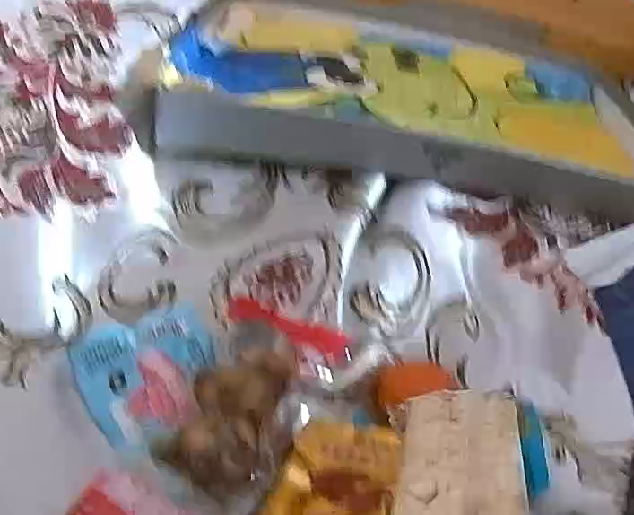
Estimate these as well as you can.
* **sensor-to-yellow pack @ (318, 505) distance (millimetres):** 253
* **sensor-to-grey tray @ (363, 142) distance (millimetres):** 386
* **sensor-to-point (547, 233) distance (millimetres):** 382
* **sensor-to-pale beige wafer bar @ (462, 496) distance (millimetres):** 132
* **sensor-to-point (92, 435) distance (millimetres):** 268
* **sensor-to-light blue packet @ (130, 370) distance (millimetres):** 288
